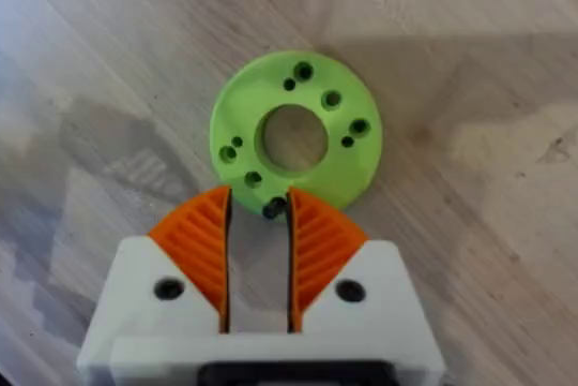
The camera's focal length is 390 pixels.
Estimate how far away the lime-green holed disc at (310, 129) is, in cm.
20.0
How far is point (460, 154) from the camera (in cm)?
20.1
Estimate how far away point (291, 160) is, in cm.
22.1
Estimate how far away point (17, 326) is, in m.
0.299
